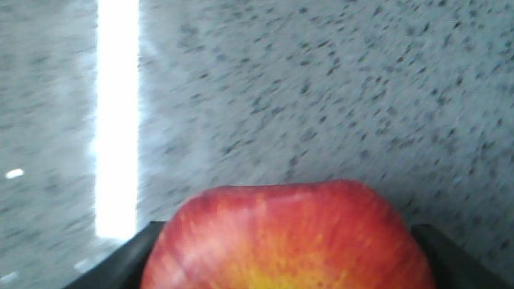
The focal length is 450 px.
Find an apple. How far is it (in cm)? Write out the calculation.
Position in the image: (297, 281)
Endpoints: (142, 279), (432, 279)
Span in the image = 432 - 142 = 290 px
Real span: about 5.8 cm
Depth = focal length * real span / span in the image = 450 * 5.8 / 290 = 9.0 cm
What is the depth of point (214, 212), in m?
0.089
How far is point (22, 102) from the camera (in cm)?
18.1
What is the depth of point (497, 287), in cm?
8.6
